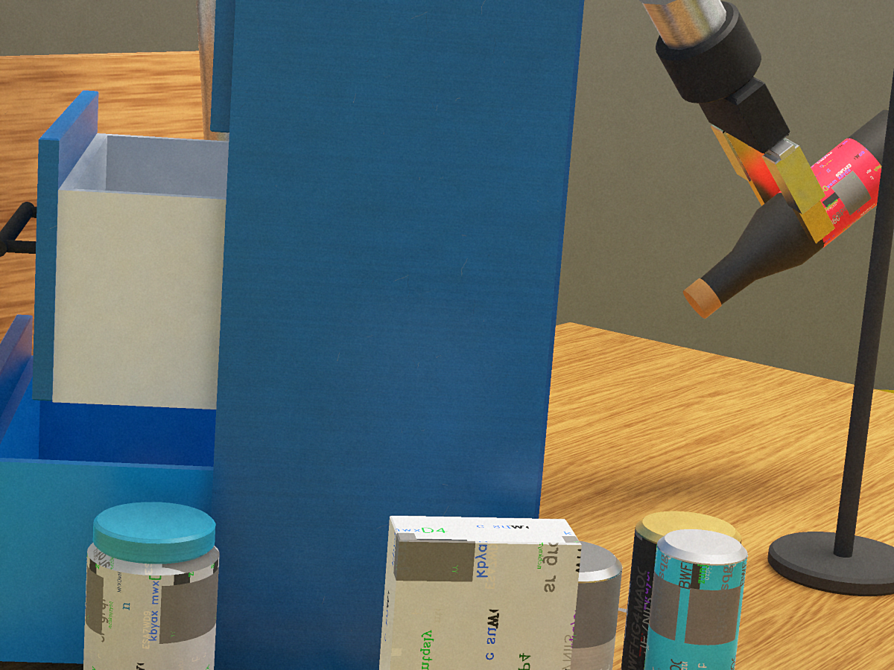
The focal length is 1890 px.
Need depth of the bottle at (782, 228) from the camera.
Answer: 1.57 m.
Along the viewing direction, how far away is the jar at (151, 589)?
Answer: It's about 1.07 m away.
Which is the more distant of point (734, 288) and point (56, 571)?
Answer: Point (734, 288) is the farther one.
